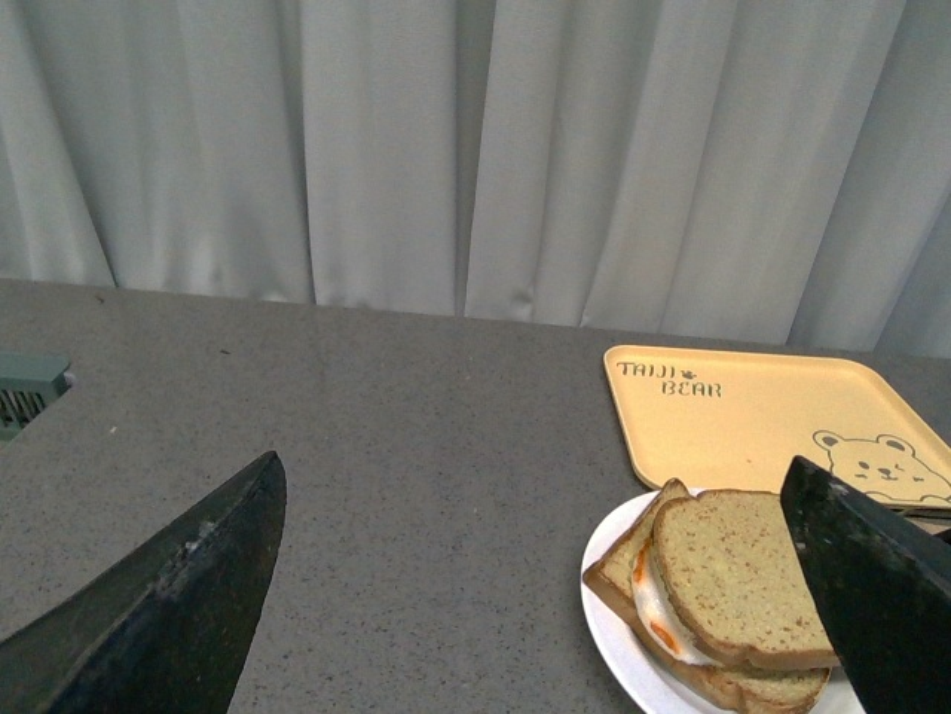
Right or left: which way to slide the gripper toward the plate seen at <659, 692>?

Right

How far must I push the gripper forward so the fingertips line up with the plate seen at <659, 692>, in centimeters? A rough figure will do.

Approx. 12 cm

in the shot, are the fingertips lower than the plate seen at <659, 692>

No

